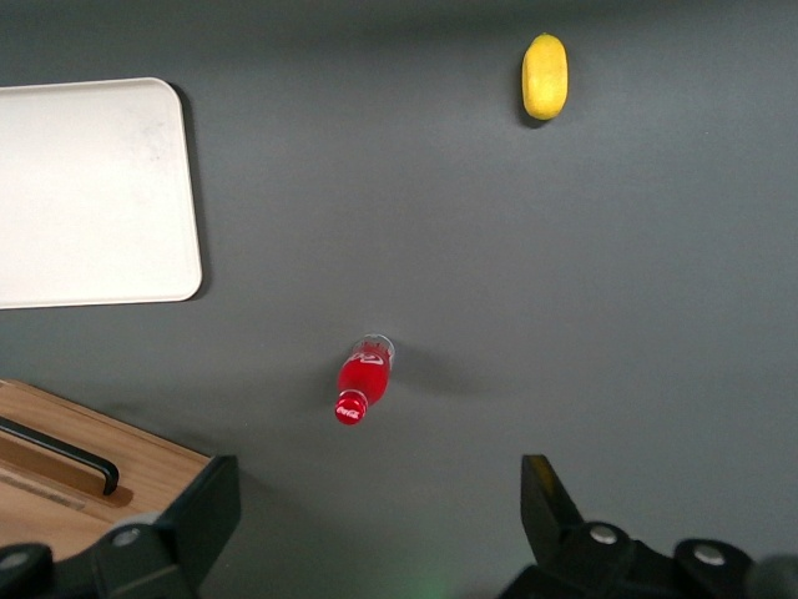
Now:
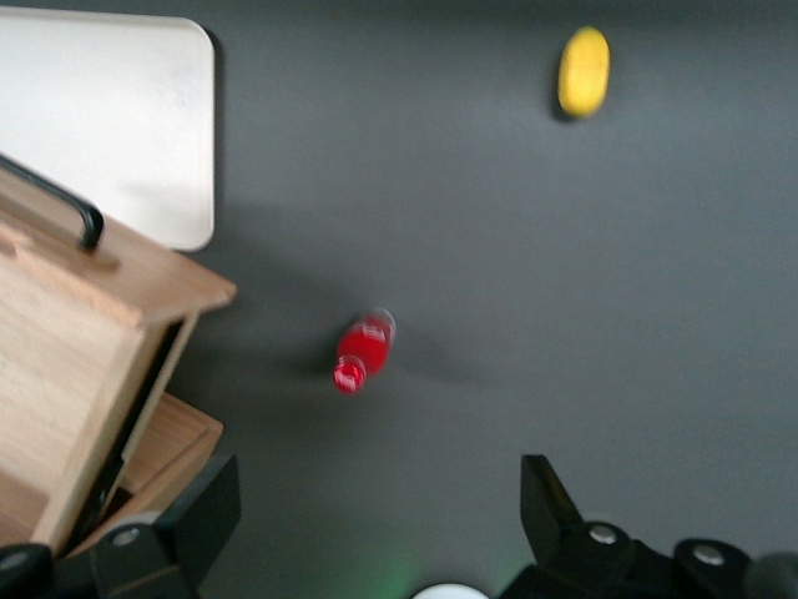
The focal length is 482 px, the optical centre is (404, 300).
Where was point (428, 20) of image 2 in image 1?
[386, 47]
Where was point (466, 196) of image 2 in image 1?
[447, 212]
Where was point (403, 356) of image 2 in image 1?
[405, 378]
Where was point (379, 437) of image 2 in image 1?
[392, 462]
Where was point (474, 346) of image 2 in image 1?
[474, 359]
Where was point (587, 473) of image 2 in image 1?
[605, 472]
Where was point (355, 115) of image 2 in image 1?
[327, 147]
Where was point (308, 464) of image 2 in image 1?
[325, 498]
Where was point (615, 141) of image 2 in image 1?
[586, 140]
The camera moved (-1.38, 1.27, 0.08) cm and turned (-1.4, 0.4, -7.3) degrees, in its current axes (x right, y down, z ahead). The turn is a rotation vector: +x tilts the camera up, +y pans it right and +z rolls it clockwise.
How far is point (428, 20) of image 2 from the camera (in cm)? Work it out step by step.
Same point in image 1: (386, 47)
Lens distortion: small
Without the rotation = (386, 47) rotated by (1.4, -0.4, 7.3) degrees = (416, 31)
Disparity in x = 416 - 428 = -12 px
Pixels from centre = 416 - 404 = 12 px
Depth = (focal length * move right - pixels from centre * move ahead) / disparity = (482 * (-1.38) - 12 * 0.08) / (-12) = (-665.16 - 0.96) / (-12) = -666.12 / (-12) = 55.5 cm
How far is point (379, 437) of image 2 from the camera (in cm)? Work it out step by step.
Same point in image 1: (392, 462)
Lens distortion: small
Without the rotation = (392, 462) rotated by (1.4, -0.4, 7.3) degrees = (369, 446)
Disparity in x = 369 - 379 = -10 px
Pixels from centre = 369 - 404 = -35 px
Depth = (focal length * move right - pixels from centre * move ahead) / disparity = (482 * (-1.38) - (-35) * 0.08) / (-10) = (-665.16 - (-2.8)) / (-10) = -662.36 / (-10) = 66.2 cm
